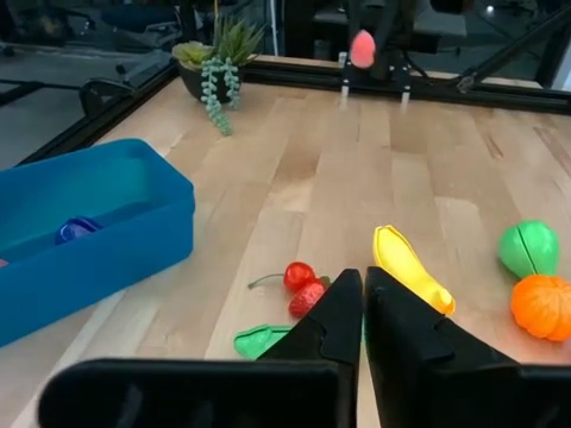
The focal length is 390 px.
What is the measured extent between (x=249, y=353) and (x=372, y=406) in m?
0.085

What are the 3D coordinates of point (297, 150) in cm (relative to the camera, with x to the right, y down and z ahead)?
(1.8, -8.3, 50.5)

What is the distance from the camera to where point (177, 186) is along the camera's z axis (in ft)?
1.116

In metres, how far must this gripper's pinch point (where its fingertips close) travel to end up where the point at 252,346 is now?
0.158

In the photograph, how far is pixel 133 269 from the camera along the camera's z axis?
0.316 metres

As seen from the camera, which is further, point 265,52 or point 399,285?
point 265,52

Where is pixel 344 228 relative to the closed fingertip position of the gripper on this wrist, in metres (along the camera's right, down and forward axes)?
(0.037, -0.005, 0.272)

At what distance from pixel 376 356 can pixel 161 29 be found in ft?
10.242

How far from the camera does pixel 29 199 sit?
360 millimetres

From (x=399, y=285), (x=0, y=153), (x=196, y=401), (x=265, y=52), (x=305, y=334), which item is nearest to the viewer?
(x=196, y=401)

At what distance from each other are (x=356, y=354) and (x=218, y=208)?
35.4cm

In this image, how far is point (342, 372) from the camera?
1.43 inches

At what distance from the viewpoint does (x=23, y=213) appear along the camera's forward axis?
36.2 cm

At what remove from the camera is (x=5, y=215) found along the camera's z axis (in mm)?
355

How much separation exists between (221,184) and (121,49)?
344.7 cm

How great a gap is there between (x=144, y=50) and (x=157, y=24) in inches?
20.73

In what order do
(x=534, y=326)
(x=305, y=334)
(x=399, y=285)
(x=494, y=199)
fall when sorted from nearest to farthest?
(x=305, y=334), (x=399, y=285), (x=534, y=326), (x=494, y=199)

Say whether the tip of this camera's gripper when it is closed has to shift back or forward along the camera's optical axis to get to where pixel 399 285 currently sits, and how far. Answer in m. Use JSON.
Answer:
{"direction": "back", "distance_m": 0.019}

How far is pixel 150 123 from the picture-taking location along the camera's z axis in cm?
56.7

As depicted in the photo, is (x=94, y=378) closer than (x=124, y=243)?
Yes

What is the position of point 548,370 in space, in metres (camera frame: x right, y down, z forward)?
(0.024, 0.014, 0.032)

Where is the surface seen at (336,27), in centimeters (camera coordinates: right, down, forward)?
(11.7, -42.6, 87.6)

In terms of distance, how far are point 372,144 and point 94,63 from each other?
339.6 centimetres

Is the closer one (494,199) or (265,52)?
(494,199)

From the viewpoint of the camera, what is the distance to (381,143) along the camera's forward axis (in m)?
0.527

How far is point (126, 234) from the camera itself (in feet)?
0.964

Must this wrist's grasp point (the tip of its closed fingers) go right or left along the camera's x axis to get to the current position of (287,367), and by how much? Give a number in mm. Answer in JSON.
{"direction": "left", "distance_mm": 22}
